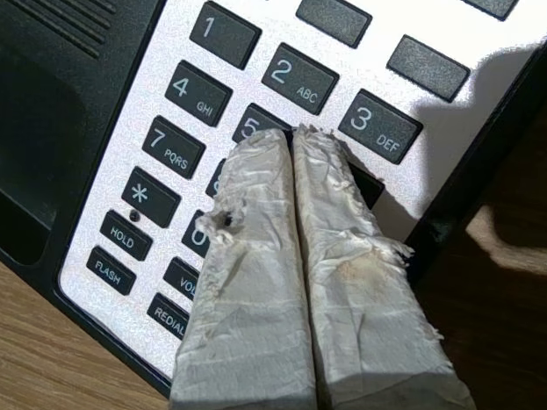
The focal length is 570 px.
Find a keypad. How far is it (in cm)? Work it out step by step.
Position in the image: (297, 76)
Edge pixels: (271, 61), (328, 96)
Span in pixels = sqrt((328 - 271)**2 + (96 - 61)**2) = 67 px
True span ~ 1.4 cm
Distance = focal length * true span / span in pixels = 570 * 1.4 / 67 = 11.9 cm
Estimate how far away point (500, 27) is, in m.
0.103
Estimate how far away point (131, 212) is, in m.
0.143
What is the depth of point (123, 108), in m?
0.138
